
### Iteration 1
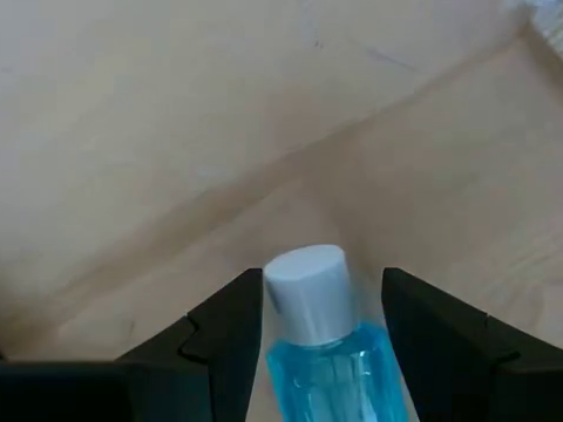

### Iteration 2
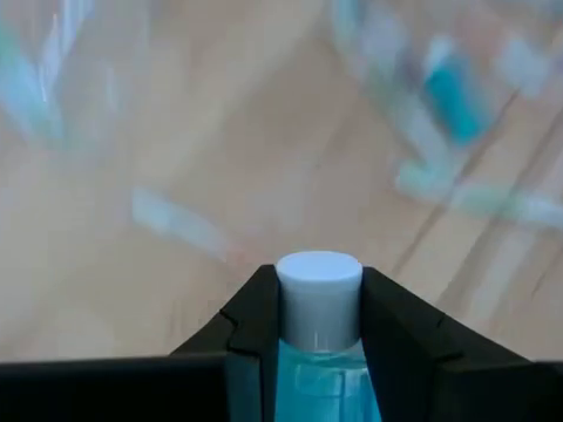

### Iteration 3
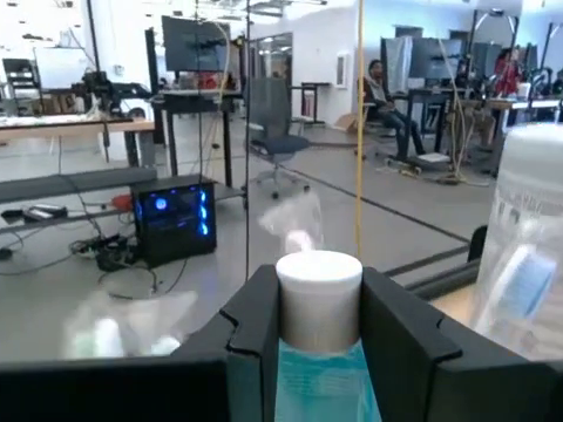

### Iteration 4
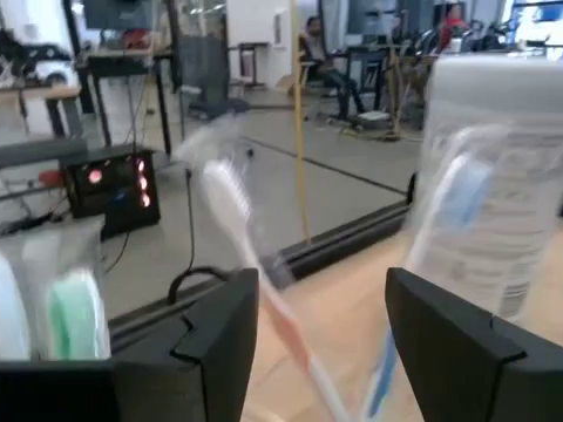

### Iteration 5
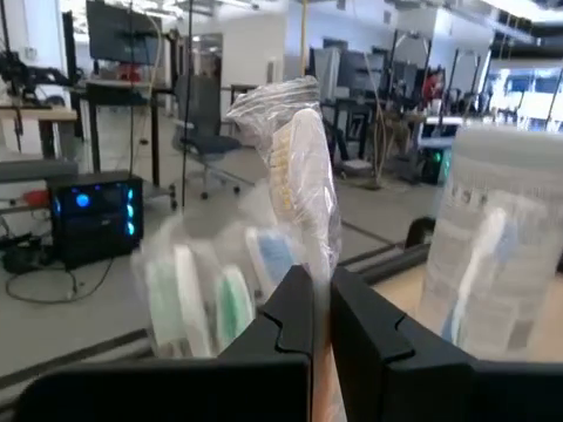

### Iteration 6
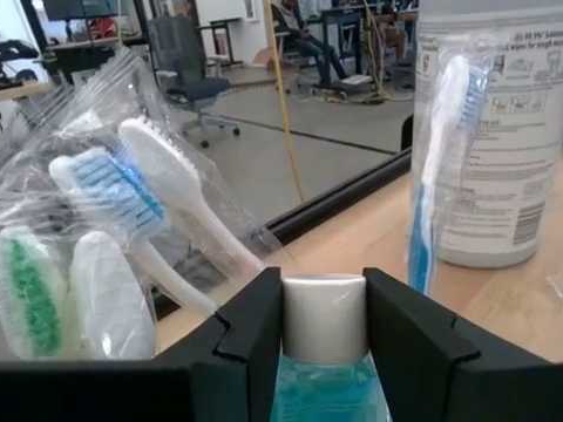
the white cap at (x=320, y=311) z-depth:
3.6 inches
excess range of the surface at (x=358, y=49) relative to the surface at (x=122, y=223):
177.7 inches
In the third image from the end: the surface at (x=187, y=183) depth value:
121.2 inches
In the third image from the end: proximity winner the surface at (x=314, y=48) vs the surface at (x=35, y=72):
the surface at (x=35, y=72)
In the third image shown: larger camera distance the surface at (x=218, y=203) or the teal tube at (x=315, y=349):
the surface at (x=218, y=203)
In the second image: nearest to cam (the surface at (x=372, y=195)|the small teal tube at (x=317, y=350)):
the small teal tube at (x=317, y=350)
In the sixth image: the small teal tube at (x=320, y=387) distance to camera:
4.0 inches
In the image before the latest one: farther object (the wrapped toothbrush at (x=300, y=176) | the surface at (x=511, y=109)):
the surface at (x=511, y=109)
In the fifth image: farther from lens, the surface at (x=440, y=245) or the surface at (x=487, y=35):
the surface at (x=487, y=35)
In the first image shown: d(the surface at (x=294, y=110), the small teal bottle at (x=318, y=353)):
2.7 inches
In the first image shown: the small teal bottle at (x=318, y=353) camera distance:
4.2 inches
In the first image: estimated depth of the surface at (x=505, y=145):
4.0 inches
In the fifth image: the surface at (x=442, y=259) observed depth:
13.5 inches
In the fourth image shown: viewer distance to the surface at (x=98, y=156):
84.4 inches
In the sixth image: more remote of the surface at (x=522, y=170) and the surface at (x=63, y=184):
the surface at (x=522, y=170)
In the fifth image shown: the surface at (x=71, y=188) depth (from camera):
81.2 inches
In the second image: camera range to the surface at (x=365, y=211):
12.6 inches
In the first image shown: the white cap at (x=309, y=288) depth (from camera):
4.0 inches
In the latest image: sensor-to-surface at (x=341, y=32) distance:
176.9 inches
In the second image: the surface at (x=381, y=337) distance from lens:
3.1 inches
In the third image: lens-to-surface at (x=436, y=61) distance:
166.5 inches
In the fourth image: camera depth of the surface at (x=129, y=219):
92.0 inches
